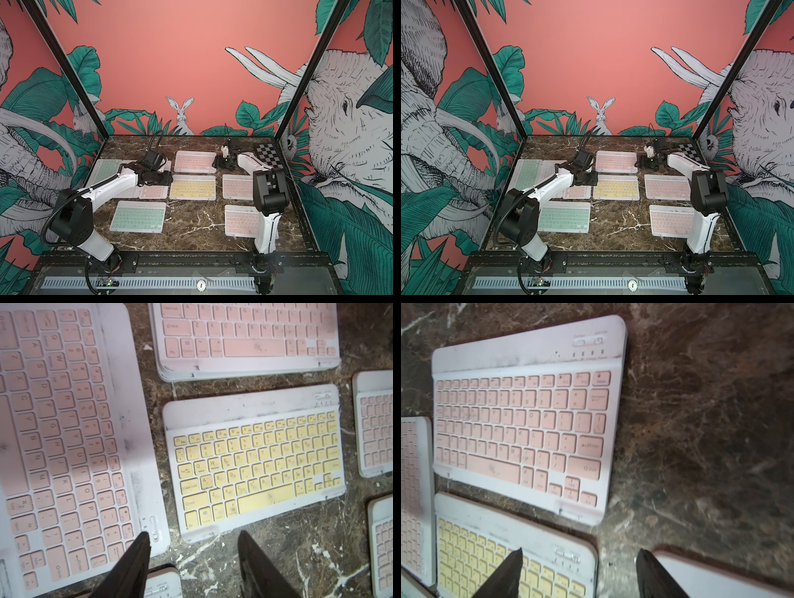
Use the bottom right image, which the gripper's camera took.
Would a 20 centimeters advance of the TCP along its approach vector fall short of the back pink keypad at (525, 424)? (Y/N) N
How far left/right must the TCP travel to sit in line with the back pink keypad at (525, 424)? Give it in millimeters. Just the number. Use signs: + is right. -53
